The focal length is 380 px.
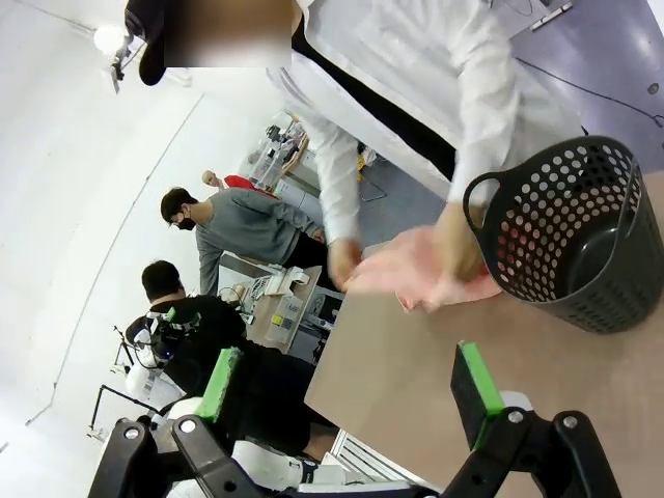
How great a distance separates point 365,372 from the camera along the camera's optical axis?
0.974 m

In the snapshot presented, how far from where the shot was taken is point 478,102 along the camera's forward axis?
1.686ft

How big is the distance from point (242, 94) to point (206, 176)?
5.308 feet

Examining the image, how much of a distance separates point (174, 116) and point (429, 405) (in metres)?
4.887

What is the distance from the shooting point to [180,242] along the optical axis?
175.55 inches

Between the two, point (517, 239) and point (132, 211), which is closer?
point (517, 239)

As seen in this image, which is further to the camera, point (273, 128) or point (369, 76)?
point (273, 128)

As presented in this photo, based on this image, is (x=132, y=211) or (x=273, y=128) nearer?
(x=132, y=211)

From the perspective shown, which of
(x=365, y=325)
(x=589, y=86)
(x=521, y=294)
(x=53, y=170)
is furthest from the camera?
(x=53, y=170)

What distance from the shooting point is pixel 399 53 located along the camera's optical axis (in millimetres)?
567

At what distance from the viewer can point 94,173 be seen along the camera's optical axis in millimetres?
3924

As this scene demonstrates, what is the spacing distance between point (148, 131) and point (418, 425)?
4.816m

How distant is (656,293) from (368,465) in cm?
88.7

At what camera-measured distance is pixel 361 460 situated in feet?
3.320

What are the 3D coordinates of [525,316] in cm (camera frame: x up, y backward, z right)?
(-11.2, -61.0, 34.5)

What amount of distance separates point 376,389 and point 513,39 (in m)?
3.304

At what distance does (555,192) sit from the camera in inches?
19.54

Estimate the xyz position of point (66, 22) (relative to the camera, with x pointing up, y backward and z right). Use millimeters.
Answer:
(3289, -3531, -3782)

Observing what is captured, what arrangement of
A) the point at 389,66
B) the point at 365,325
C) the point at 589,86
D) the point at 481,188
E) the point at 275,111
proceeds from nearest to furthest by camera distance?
the point at 481,188 → the point at 389,66 → the point at 365,325 → the point at 589,86 → the point at 275,111

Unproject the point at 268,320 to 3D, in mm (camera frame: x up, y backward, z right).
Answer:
(-413, -2330, -421)

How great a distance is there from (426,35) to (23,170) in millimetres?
5014

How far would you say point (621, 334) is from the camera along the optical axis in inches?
16.62

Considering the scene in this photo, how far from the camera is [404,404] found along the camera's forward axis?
78.1 cm
